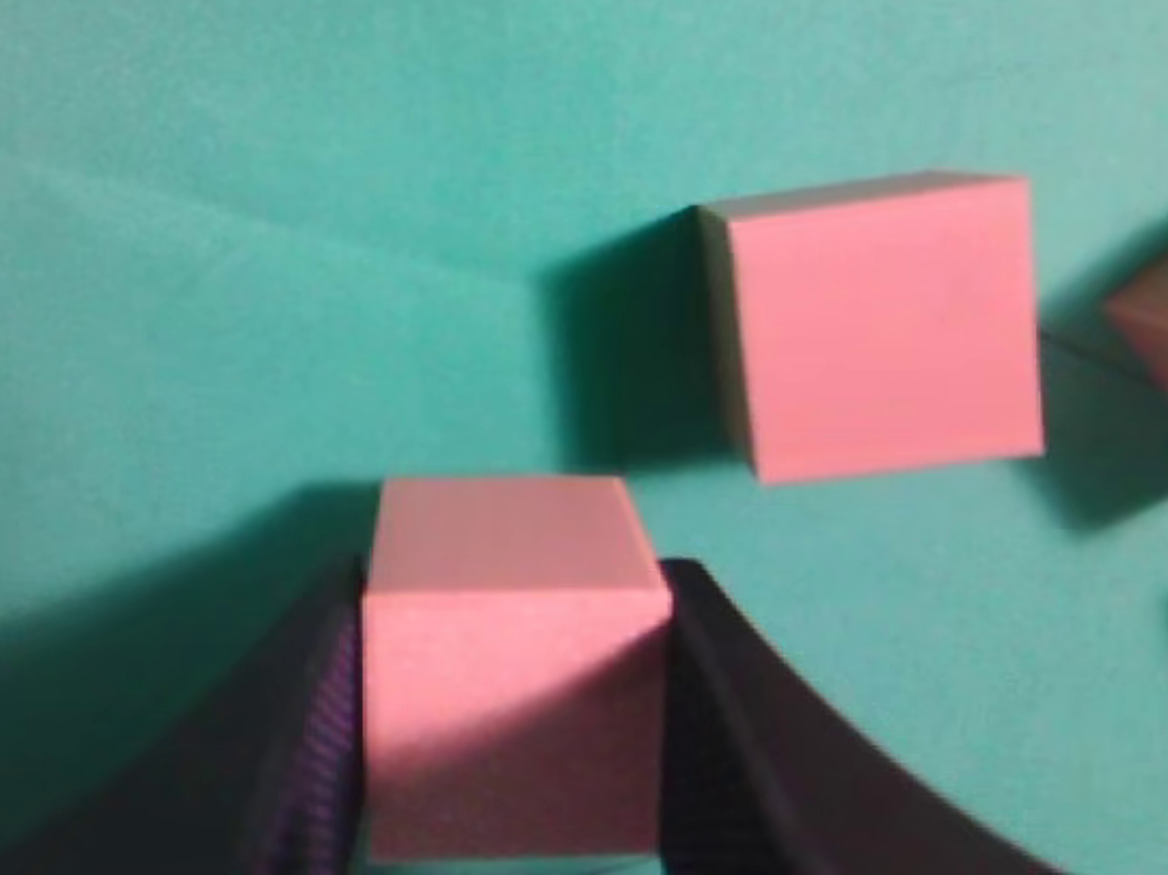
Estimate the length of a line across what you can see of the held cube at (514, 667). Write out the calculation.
Physical span ~ 2.9 cm
Opposite edges: (364, 670), (664, 665)
Span in the image = sqrt((664 - 364)**2 + (670 - 665)**2) = 300 px
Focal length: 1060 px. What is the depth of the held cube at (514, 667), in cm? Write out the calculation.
Depth = focal length * physical span / span in the image = 1060 * 2.9 / 300 = 10.2 cm
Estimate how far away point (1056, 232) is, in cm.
13.8
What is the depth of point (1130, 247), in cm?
13.8
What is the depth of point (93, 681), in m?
0.160
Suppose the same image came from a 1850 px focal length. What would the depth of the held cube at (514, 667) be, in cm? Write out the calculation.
Depth = focal length * physical span / span in the image = 1850 * 2.9 / 300 = 17.9 cm
